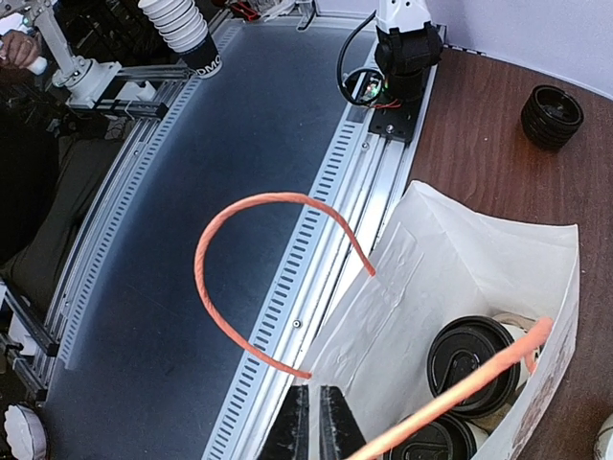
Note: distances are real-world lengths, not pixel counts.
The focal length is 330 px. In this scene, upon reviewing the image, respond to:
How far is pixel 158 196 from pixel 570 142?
0.71 m

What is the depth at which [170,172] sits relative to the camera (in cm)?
54.6

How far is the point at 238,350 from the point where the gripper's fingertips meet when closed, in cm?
35.2

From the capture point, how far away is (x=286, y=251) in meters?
0.44

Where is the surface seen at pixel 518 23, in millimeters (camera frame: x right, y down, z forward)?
(390, -384, 441)

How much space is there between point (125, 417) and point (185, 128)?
529 mm

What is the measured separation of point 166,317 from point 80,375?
0.24 meters

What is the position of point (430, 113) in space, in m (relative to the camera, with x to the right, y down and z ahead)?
(0.190, -0.181, 0.473)

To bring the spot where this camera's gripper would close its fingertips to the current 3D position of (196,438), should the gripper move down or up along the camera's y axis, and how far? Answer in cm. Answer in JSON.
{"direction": "down", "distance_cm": 24.5}

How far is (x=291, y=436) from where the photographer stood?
0.06m

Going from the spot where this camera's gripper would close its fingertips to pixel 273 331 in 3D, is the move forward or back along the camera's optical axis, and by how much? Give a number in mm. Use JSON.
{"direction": "forward", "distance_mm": 318}

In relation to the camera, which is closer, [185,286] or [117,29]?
[185,286]

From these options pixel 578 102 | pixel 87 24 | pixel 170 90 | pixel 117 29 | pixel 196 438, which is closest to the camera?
pixel 196 438

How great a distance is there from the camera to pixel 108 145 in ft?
2.08

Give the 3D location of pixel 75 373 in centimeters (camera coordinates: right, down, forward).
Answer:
(-44.0, 27.1, 45.3)

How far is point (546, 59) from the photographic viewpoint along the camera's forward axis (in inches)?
18.62

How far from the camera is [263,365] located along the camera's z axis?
397mm

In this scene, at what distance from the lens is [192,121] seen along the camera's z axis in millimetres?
578

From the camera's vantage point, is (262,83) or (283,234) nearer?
(283,234)

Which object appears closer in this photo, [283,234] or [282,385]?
[282,385]

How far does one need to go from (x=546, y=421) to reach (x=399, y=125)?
47.1cm

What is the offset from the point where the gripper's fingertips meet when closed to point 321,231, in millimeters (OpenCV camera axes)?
(12, -50, 351)

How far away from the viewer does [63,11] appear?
1.50 m

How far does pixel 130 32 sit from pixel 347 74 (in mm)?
2846

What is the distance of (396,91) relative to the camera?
0.46 meters

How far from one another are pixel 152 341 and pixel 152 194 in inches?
10.20

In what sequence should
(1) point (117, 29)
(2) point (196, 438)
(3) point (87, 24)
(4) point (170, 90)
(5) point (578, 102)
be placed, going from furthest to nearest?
1. (1) point (117, 29)
2. (3) point (87, 24)
3. (4) point (170, 90)
4. (5) point (578, 102)
5. (2) point (196, 438)
